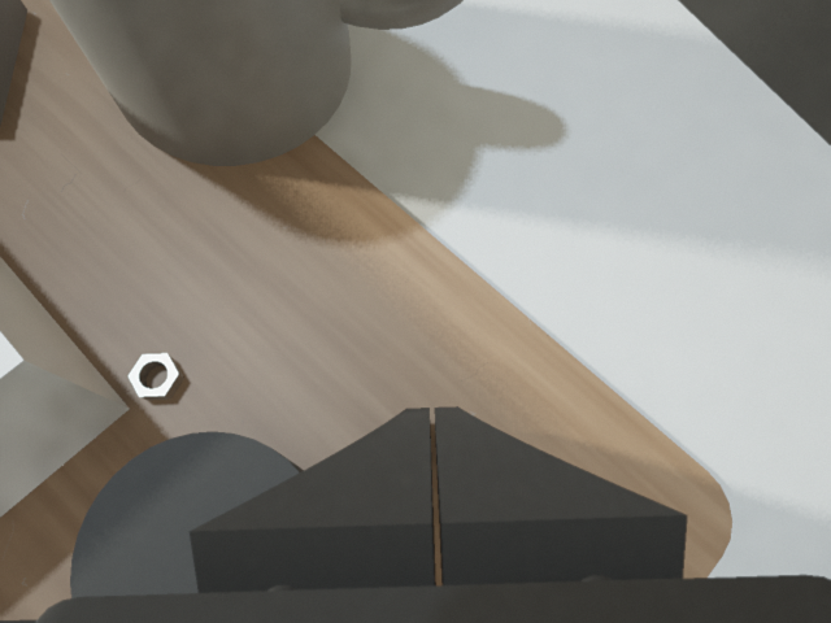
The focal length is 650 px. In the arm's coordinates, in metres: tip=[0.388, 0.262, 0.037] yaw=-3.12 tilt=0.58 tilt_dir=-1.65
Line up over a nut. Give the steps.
Nut: at (146, 369)
Spot straight below the gripper: (431, 437)
Error right in the picture ≈ -0.066 m
Error up in the picture ≈ 0.017 m
Picture right, in the arm's axes = (cos(yaw), sin(yaw)) = (cos(-3.12), sin(-3.12)) = (-1.000, -0.022)
Picture up, in the arm's axes = (-sin(yaw), cos(yaw)) = (0.022, -1.000)
Move = error right × picture right + error up × picture up = -0.066 × (-1.000, -0.022) + 0.017 × (0.022, -1.000) = (0.066, -0.016) m
Goal = tip + move = (0.388, 0.262) + (0.066, -0.016) = (0.454, 0.246) m
Length of the move = √(0.066² + (-0.016)²) = 0.068 m
Lined up to begin with (within 0.02 m)? 0.068 ≥ 0.02, so no
